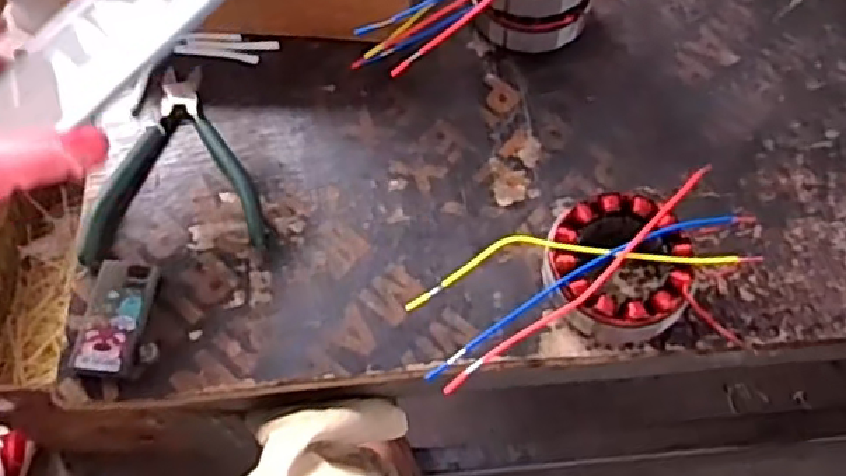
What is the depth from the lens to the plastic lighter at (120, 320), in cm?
49.7
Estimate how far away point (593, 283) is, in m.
0.481
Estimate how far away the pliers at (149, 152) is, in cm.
55.2
